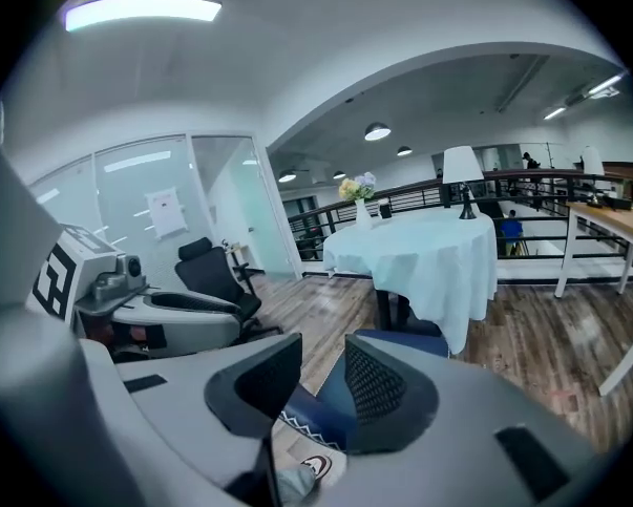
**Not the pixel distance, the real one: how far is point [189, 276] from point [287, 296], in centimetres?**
125.3 centimetres

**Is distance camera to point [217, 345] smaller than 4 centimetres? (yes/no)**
no

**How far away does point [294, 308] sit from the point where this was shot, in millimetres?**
1814 millimetres

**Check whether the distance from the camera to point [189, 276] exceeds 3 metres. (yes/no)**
no

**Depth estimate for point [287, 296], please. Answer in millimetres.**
2150 millimetres

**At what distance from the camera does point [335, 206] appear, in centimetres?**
185.6 centimetres

